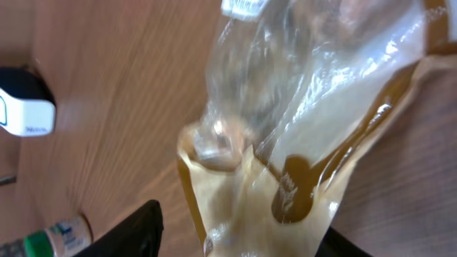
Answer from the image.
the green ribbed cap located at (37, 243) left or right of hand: left
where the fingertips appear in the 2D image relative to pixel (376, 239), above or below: above
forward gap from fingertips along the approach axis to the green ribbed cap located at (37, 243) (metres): 0.187
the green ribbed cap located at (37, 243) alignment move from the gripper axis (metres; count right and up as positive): [-0.308, -0.255]
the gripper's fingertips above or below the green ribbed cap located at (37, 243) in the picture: above
